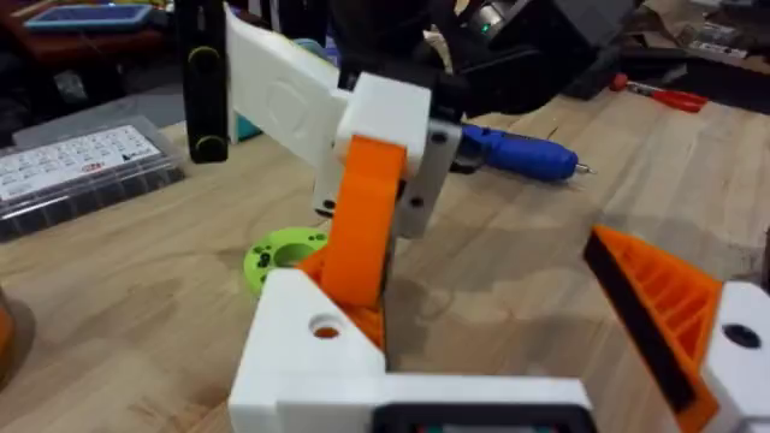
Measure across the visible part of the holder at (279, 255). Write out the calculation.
Actual size ≈ 8.0 cm
Opposite edges: (245, 277), (312, 227)
Size in pixels = √((312 - 245)² + (277 - 227)²) = 84 px
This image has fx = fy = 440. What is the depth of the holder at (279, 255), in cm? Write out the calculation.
Depth = focal length · actual size / size in pixels = 440 · 8.0 / 84 = 41.9 cm
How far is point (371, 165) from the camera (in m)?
0.138
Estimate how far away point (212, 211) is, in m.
0.476
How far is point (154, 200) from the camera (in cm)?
48.5
